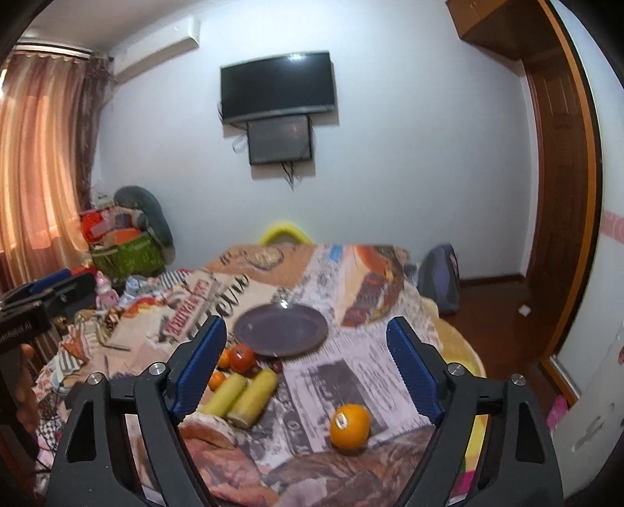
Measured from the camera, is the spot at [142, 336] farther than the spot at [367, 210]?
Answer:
No.
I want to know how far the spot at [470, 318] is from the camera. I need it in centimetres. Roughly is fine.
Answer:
That's 131 centimetres.
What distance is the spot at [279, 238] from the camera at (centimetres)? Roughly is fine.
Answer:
It's 159 centimetres away.
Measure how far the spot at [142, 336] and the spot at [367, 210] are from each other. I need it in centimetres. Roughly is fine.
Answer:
I get 141 centimetres.
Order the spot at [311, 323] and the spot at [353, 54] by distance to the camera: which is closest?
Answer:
The nearer one is the spot at [311, 323].
